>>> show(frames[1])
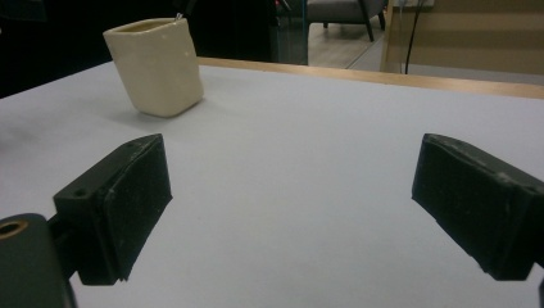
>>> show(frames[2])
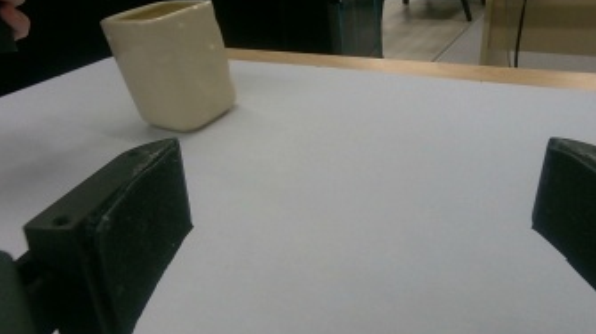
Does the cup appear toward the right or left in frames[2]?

left

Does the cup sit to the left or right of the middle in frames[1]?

left

